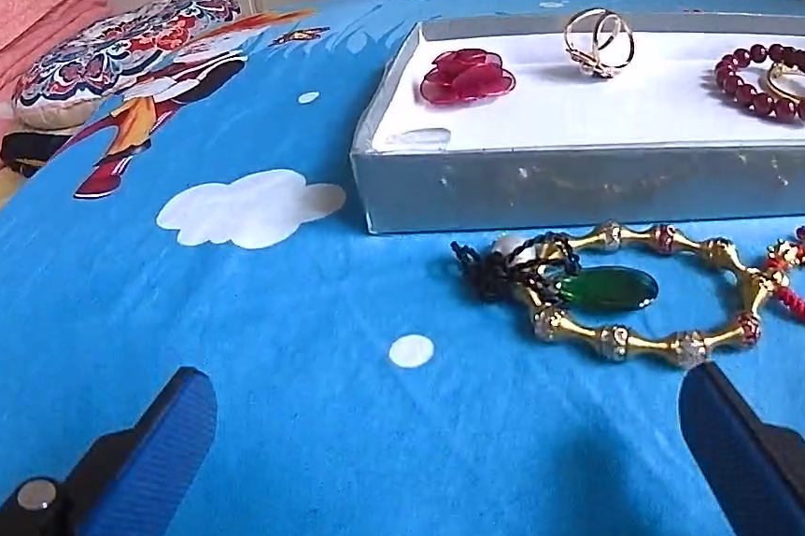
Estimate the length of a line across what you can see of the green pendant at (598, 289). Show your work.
Actual size ≈ 3.0 cm
Opposite edges: (557, 289), (657, 289)
Apparent size = 657 - 557 = 100 px
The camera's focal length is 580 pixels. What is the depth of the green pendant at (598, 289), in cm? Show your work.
Depth = focal length * actual size / apparent size = 580 * 3.0 / 100 = 17.4 cm
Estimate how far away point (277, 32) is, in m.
0.46
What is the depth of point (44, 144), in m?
0.63
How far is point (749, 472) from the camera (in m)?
0.08
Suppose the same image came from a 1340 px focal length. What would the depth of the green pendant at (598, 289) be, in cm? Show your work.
Depth = focal length * actual size / apparent size = 1340 * 3.0 / 100 = 40.2 cm
